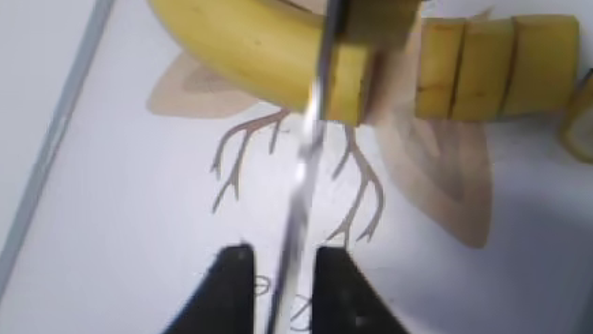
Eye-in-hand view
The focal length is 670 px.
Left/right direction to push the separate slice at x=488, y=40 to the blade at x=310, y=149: left.
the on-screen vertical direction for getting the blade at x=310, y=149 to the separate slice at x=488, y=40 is up
